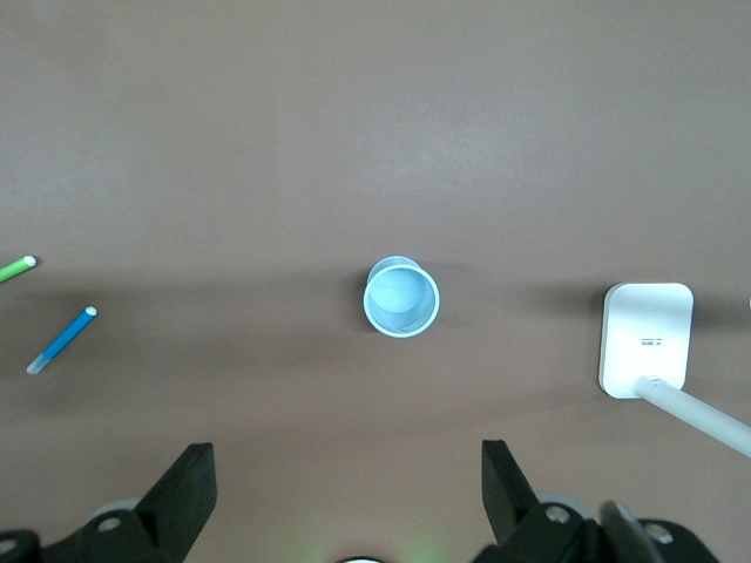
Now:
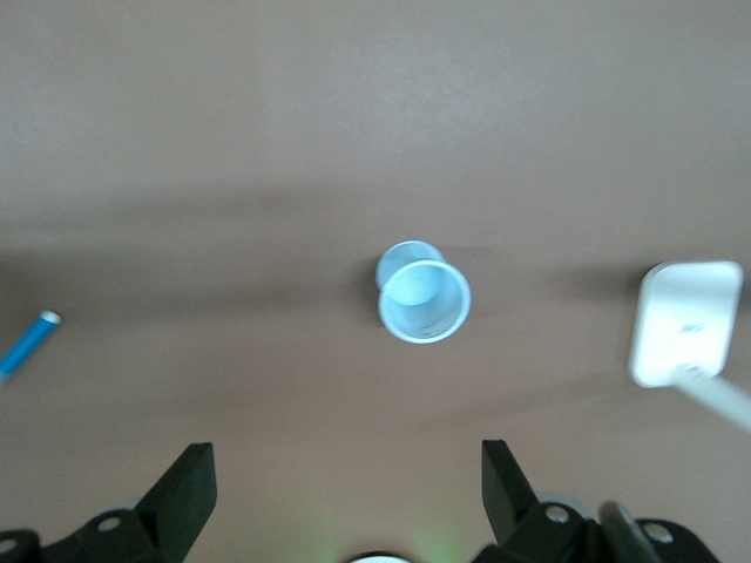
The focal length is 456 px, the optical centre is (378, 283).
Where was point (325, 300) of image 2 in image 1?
[321, 306]
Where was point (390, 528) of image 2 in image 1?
[375, 532]
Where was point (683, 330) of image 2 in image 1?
[644, 343]
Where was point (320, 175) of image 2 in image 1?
[321, 198]
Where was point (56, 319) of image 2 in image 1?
[94, 313]
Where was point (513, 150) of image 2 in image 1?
[483, 181]
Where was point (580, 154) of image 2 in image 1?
[540, 186]
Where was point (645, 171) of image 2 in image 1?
[599, 202]
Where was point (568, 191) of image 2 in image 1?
[532, 217]
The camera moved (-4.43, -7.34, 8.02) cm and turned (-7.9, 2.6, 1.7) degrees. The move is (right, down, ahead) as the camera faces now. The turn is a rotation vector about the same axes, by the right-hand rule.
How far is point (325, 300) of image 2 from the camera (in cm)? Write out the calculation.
Same point in image 1: (321, 306)
Lens distortion: small
Corrected for the turn = (321, 306) rotated by (7.9, -2.6, -1.7) degrees = (299, 245)
Parallax in y = 245 - 300 = -55 px
Pixels from centre = 245 - 283 = -38 px
Depth = (focal length * move down - pixels from centre * move ahead) / parallax = (456 * (-7.34) - (-38) * 8.02) / (-55) = (-3347.04 - (-304.76)) / (-55) = -3042.28 / (-55) = 55.3 cm
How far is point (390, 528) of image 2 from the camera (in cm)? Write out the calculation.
Same point in image 1: (375, 532)
Lens distortion: small
Corrected for the turn = (375, 532) rotated by (7.9, -2.6, -1.7) degrees = (361, 456)
Parallax in y = 456 - 528 = -72 px
Pixels from centre = 456 - 283 = 173 px
Depth = (focal length * move down - pixels from centre * move ahead) / parallax = (456 * (-7.34) - 173 * 8.02) / (-72) = (-3347.04 - 1387.46) / (-72) = -4734.5 / (-72) = 65.8 cm
